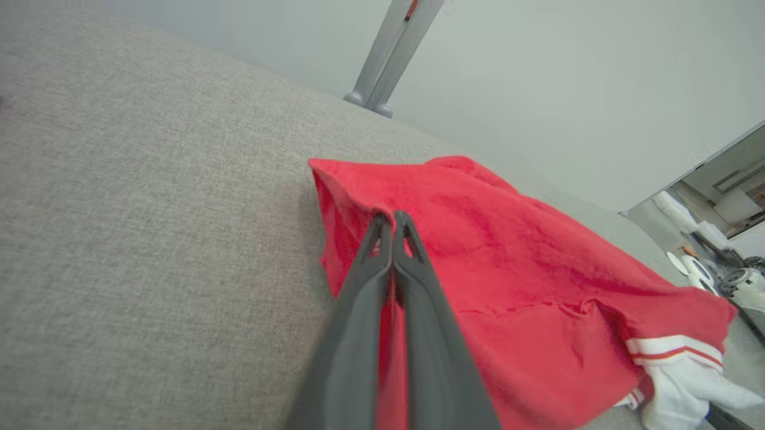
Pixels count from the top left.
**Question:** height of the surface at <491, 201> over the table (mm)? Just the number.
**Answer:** 45

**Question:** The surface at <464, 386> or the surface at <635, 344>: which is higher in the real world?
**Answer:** surface at <464, 386>

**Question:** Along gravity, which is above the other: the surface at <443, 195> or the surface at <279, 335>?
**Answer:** surface at <443, 195>

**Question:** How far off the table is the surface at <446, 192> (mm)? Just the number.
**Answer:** 42

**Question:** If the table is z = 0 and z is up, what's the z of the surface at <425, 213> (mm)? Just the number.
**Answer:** 33

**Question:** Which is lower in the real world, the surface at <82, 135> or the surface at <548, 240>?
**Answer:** surface at <82, 135>

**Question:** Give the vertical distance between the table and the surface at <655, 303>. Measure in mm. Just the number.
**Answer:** 28

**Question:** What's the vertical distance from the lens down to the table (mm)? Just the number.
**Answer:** 140

